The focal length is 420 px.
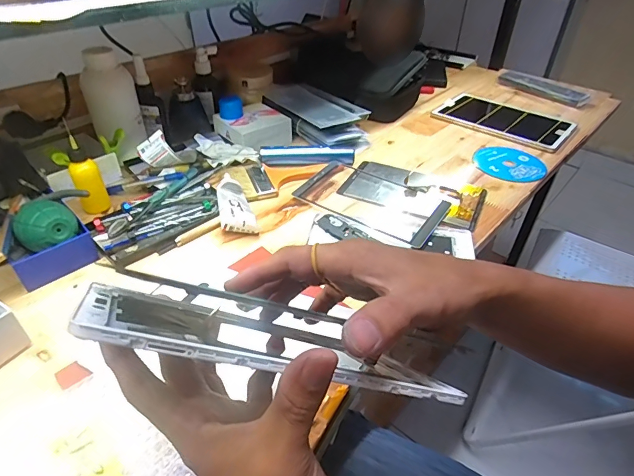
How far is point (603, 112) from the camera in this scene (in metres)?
0.845

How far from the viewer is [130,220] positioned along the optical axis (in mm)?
532

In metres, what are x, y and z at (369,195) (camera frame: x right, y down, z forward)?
(0.077, -0.062, 0.614)

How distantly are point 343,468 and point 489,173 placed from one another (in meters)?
0.484

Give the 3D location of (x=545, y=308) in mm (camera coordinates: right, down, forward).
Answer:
(152, 47, 279)

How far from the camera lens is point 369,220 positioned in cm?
56.3

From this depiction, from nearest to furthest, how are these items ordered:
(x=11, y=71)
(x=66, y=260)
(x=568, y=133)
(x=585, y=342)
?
(x=585, y=342), (x=66, y=260), (x=11, y=71), (x=568, y=133)

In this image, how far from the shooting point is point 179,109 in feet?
2.264

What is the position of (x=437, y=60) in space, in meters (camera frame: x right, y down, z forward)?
(0.304, -0.448, 1.052)

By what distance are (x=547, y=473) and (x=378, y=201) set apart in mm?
855

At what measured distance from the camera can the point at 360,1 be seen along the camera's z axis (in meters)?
1.042

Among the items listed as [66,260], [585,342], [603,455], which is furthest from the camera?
[603,455]

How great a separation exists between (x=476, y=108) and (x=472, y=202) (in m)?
0.356

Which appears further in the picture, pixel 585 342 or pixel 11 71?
pixel 11 71

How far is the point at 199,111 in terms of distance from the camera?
714 mm

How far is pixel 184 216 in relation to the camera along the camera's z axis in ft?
1.791

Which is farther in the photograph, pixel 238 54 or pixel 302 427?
pixel 238 54

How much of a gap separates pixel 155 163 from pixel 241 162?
12.7 cm

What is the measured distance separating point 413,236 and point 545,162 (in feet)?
1.072

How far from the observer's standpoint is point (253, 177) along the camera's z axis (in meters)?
0.632

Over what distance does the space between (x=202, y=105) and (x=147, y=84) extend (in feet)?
0.322

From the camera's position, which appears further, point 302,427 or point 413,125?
point 413,125

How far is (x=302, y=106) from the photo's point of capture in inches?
28.30
